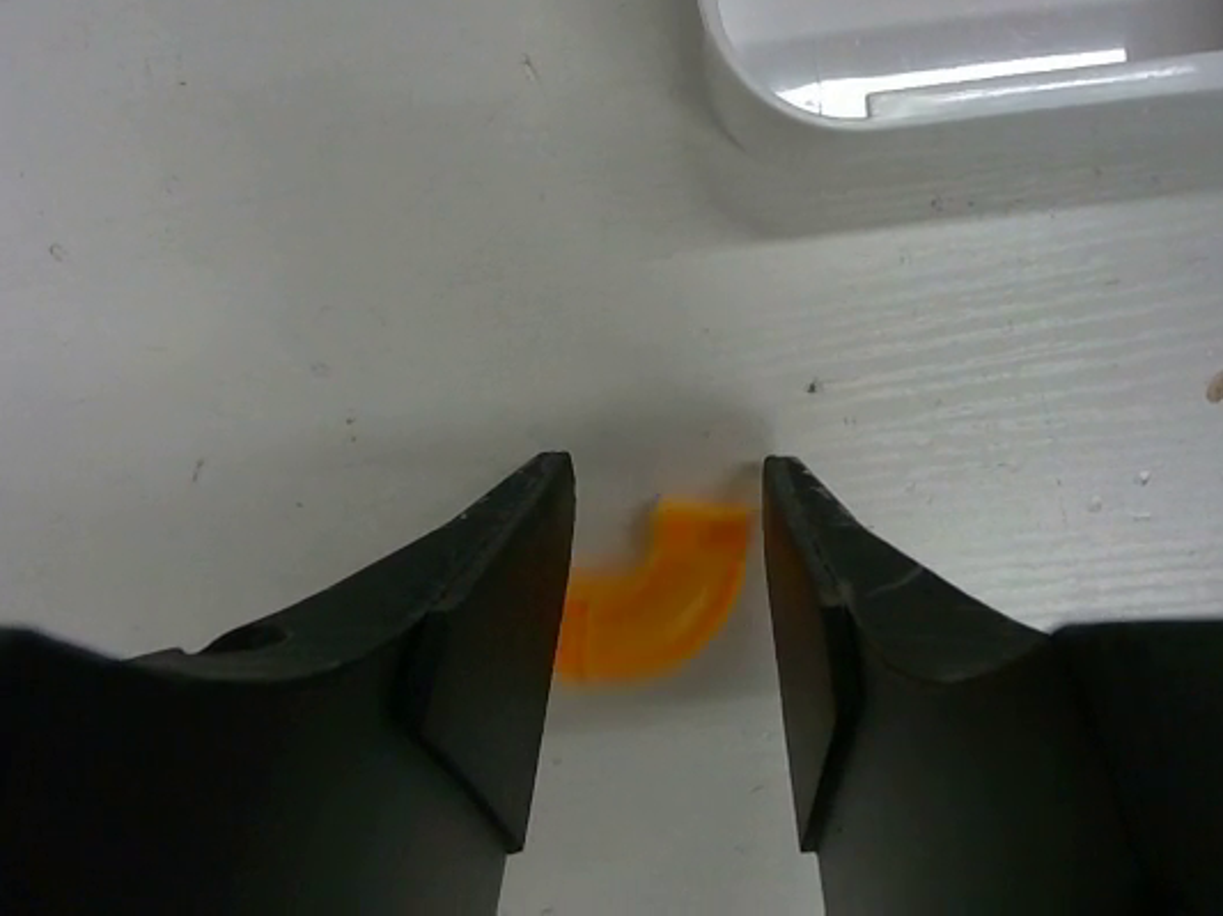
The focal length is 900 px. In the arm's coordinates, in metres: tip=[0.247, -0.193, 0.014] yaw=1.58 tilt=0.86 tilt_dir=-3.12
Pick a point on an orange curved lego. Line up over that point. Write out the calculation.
Orange curved lego: at (652, 607)
Spot straight below the gripper: (681, 470)
Error right in the picture ≈ -0.005 m
Error up in the picture ≈ -0.024 m
Picture right, in the arm's axes = (cos(yaw), sin(yaw)) = (cos(1.58), sin(1.58)) = (-0.009, 1.000)
Picture up, in the arm's axes = (-sin(yaw), cos(yaw)) = (-1.000, -0.009)
Move = error right · picture right + error up · picture up = -0.005 · (-0.009, 1.000) + (-0.024) · (-1.000, -0.009) = (0.024, -0.005) m
New position = tip + move = (0.247, -0.193) + (0.024, -0.005) = (0.271, -0.198) m
Length of the move = √(0.024² + (-0.005)²) = 0.025 m
Lined up before the move (within 0.02 m)? 0.025 ≥ 0.02, so no
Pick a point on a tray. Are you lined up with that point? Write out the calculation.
Tray: at (1008, 102)
Spot straight below the gripper: (681, 470)
Error right in the picture ≈ 0.042 m
Error up in the picture ≈ 0.050 m
Picture right, in the arm's axes = (cos(yaw), sin(yaw)) = (cos(1.58), sin(1.58)) = (-0.009, 1.000)
Picture up, in the arm's axes = (-sin(yaw), cos(yaw)) = (-1.000, -0.009)
Move = error right · picture right + error up · picture up = 0.042 · (-0.009, 1.000) + 0.050 · (-1.000, -0.009) = (-0.050, 0.042) m
New position = tip + move = (0.247, -0.193) + (-0.050, 0.042) = (0.197, -0.151) m
Length of the move = √((-0.050)² + 0.042²) = 0.065 m
Lined up (within 0.02 m)? 0.065 ≥ 0.02, so no
